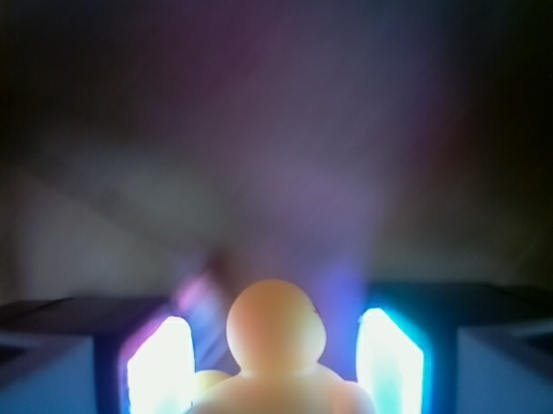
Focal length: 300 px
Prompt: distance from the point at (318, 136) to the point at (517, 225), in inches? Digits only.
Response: 2.2

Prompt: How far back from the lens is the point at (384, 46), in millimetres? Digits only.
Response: 78

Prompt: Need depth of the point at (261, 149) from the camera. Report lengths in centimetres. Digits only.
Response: 7.7

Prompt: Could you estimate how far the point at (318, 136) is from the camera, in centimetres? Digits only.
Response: 7.7

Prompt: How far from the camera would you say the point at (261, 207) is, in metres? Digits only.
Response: 0.076

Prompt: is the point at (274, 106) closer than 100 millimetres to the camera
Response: Yes.

